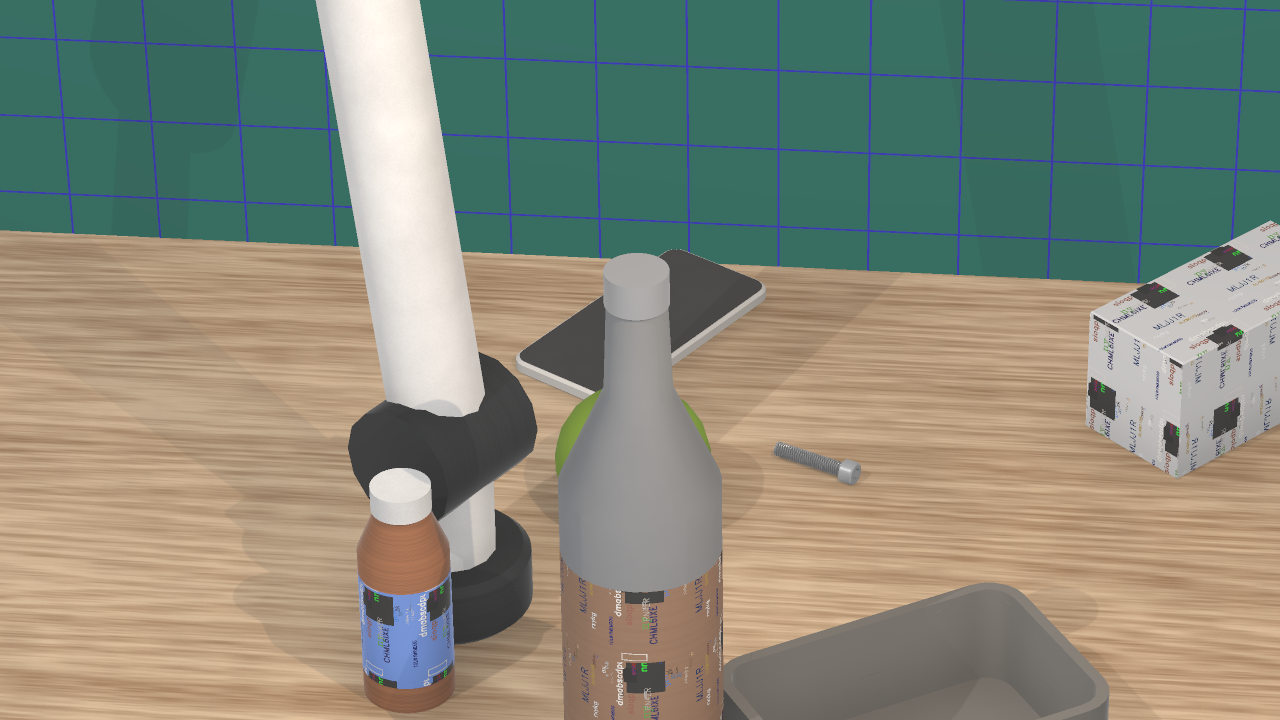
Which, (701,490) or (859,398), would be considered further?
(859,398)

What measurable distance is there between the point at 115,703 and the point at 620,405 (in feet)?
1.183

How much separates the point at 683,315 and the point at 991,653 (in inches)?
14.18

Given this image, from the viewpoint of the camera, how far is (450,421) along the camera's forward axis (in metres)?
2.538

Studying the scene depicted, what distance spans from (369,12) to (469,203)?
70.6cm

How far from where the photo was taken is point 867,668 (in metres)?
2.522

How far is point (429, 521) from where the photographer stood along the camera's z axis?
98.61 inches

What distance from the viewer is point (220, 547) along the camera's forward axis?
2.668 meters

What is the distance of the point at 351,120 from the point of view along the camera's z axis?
8.099 ft

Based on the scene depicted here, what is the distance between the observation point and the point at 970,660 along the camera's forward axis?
255.1cm

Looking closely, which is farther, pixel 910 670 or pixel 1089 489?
pixel 1089 489

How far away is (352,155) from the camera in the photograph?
8.134 ft

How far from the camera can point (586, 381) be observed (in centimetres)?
277.8

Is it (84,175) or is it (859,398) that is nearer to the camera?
(859,398)

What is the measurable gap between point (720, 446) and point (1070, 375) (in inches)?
7.90

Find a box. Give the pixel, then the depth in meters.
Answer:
(1191, 357), 2.672 meters

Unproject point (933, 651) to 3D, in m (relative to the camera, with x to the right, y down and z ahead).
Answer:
(0.144, 0.143, 2.537)

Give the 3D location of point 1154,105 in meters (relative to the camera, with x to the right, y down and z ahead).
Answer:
(0.304, -0.150, 3.048)
